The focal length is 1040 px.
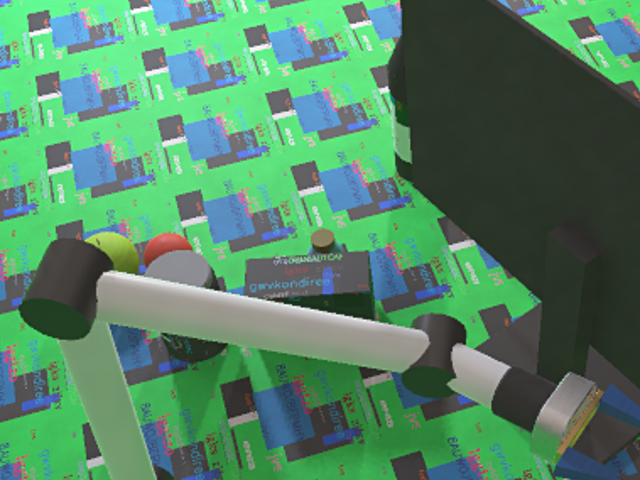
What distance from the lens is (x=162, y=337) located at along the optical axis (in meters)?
1.325

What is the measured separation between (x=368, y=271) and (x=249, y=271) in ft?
0.487

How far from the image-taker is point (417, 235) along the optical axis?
4.713 feet

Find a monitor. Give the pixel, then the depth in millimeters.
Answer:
[630, 240], 975 millimeters

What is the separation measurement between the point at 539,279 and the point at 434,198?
0.638 feet

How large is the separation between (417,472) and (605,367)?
26.8cm

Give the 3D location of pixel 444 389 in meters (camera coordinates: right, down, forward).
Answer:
(0.111, 0.134, 0.918)

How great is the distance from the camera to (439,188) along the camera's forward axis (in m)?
1.277

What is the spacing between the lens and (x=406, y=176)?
4.928 feet

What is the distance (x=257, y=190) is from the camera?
5.016 ft

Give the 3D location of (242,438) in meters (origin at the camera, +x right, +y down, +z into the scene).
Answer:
(-0.093, 0.239, 1.260)

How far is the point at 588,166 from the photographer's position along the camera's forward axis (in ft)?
3.196

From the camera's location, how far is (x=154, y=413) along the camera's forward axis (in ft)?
4.263

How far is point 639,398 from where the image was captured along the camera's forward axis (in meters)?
1.214
